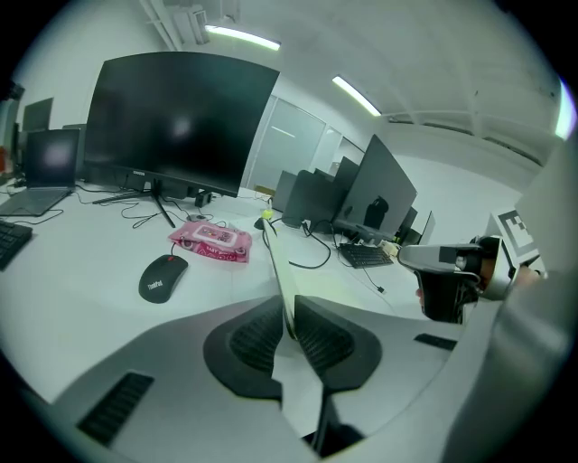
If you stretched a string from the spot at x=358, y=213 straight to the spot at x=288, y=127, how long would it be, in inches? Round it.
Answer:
118 inches
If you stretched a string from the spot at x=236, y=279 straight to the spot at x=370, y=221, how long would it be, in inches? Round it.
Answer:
25 inches
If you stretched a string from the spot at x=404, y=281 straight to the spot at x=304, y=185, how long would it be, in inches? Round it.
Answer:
26 inches
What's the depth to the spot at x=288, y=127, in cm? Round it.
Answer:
259 centimetres
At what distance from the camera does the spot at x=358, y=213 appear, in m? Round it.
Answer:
0.54 metres
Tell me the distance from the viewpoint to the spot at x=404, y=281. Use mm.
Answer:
537 millimetres
